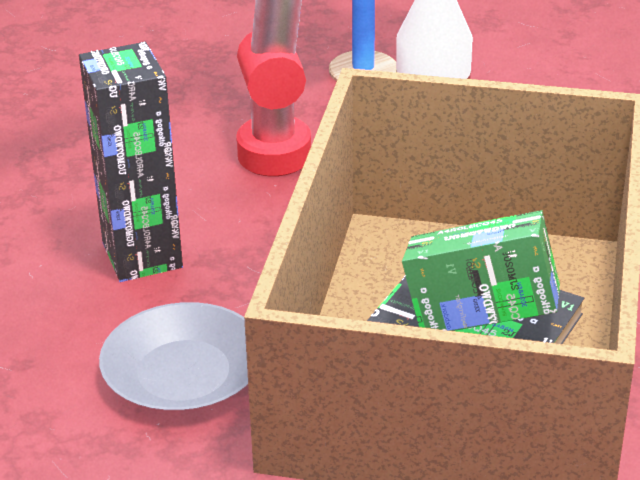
Give me the range from the camera to the box at pixel (132, 159).
Answer:
1.39 m.
Distance of the plate at pixel (177, 356) from the lens?
Answer:
The plate at pixel (177, 356) sits about 1.37 m away.
Quick sanity check: the spot at pixel (115, 73) more than 0.6 m out from the camera? True or false?
Answer:
true
So how far away from us is the spot at pixel (388, 141) in this picture?
Answer:
1.49 m.
what is distance of the spot at pixel (387, 223) to the camera
Answer:
I'd estimate 1.54 m.
Is the spot at pixel (502, 340) located more distant from the camera compared to the spot at pixel (321, 259)? True or false?
Answer:
false
What's the camera depth reading for the spot at pixel (377, 251)?
Answer:
It's roughly 1.50 m from the lens.
